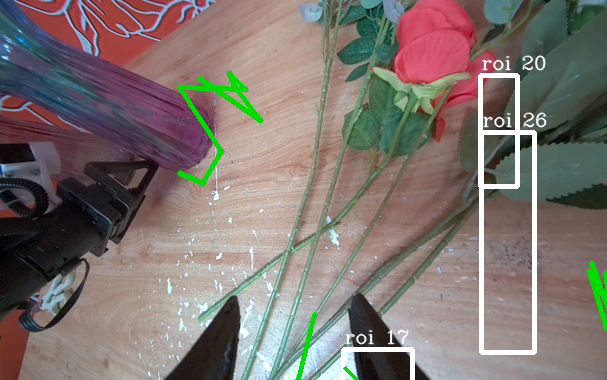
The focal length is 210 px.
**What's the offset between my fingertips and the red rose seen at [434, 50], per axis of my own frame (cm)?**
right: 10.8 cm, up: 10.0 cm, forward: 12.5 cm

